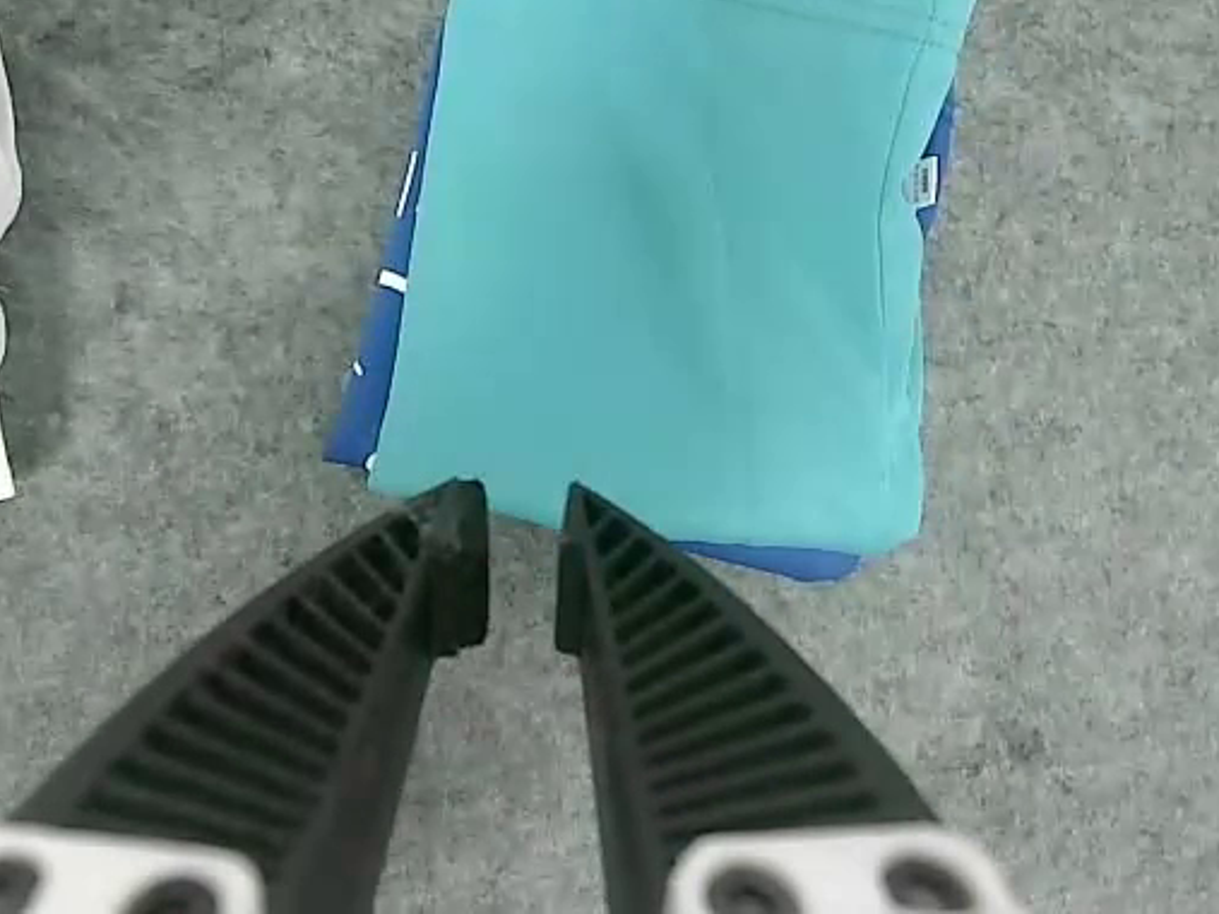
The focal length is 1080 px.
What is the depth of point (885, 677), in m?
0.337
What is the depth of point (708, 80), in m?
0.292
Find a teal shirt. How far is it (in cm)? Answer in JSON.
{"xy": [691, 241], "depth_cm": 28.7}
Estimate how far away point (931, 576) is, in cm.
34.3
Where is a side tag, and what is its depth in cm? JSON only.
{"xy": [919, 186], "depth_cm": 29.8}
